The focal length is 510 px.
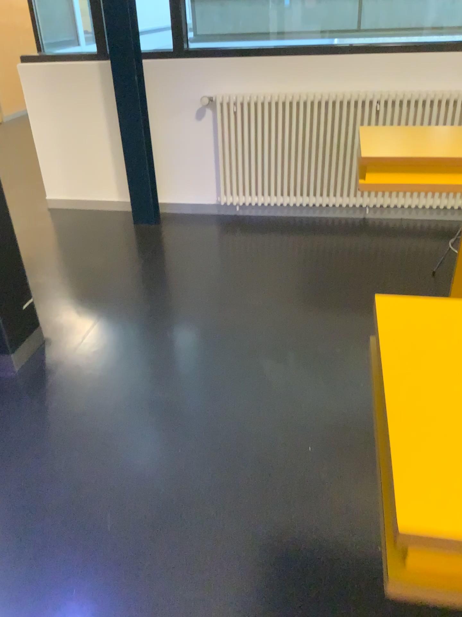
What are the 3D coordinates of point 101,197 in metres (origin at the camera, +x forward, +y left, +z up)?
(4.06, 1.02, 0.82)

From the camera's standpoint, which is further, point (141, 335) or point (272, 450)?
point (141, 335)

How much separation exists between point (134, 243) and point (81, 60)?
1330 millimetres

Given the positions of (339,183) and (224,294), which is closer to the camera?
(224,294)

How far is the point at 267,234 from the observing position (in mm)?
3590

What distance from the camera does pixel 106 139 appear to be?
3.78m

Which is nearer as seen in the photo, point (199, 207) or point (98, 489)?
point (98, 489)

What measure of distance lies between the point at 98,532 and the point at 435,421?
125 cm

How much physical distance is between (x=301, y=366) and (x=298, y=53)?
7.06 feet

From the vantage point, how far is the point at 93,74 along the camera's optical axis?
11.7 ft

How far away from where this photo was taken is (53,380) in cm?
223

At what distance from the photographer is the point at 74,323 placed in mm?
2623

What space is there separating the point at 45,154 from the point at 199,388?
2.68 meters

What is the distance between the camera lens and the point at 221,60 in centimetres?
338

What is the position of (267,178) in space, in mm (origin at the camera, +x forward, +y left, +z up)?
(3629, -262, 870)

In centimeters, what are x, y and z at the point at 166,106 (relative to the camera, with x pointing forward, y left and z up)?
(359, 45, 136)

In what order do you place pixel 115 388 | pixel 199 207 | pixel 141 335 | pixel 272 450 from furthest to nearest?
pixel 199 207
pixel 141 335
pixel 115 388
pixel 272 450

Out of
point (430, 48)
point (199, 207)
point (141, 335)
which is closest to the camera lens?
point (141, 335)

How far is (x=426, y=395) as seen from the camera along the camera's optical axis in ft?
2.34

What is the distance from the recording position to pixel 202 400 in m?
2.08

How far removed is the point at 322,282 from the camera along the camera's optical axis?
2910 mm

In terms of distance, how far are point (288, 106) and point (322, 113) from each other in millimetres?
227

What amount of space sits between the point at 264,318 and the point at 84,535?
4.44 ft
